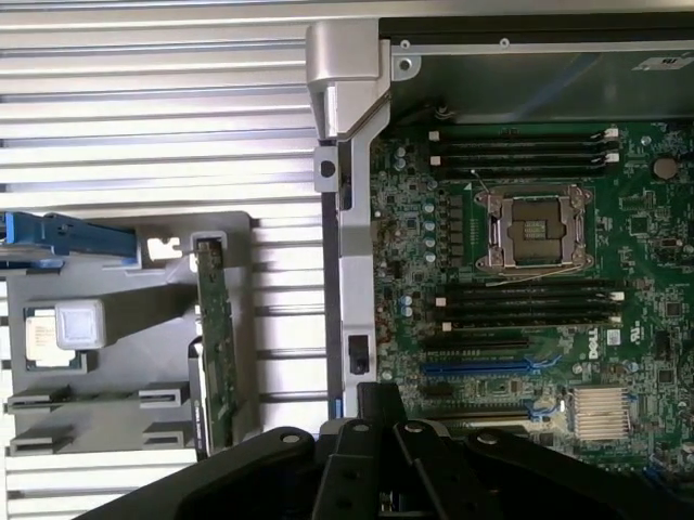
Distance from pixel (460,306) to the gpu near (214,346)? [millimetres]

200 mm

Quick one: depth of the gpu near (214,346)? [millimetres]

320 mm

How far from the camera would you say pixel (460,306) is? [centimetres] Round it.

36 cm

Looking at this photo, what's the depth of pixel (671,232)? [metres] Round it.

0.36 m

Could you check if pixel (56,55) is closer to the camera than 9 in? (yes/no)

no

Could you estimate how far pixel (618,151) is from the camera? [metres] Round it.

0.36 m

